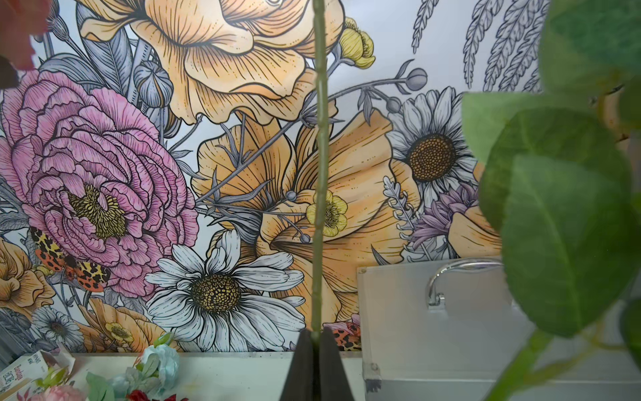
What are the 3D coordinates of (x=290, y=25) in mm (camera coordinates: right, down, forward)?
(-26, -185, 242)

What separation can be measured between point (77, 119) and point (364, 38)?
399 millimetres

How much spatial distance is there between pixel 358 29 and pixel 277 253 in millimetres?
290

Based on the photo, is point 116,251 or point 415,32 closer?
point 415,32

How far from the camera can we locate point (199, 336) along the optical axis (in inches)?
18.14

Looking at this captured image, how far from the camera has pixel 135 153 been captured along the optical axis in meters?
0.325

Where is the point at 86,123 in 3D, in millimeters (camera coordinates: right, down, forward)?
(-323, -114, 317)

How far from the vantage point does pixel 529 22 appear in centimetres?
21.4

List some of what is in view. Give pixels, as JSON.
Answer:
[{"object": "green stem", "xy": [323, 173]}]

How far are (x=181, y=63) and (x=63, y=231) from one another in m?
0.374

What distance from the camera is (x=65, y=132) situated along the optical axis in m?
0.326

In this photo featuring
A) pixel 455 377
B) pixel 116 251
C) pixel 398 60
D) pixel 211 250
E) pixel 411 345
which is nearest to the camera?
pixel 455 377

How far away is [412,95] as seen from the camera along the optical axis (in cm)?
25.0

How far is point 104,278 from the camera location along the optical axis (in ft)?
1.416

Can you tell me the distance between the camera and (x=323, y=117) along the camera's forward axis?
26.3cm

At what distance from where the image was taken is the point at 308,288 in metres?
0.373

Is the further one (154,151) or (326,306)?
(326,306)

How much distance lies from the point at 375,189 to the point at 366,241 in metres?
0.075
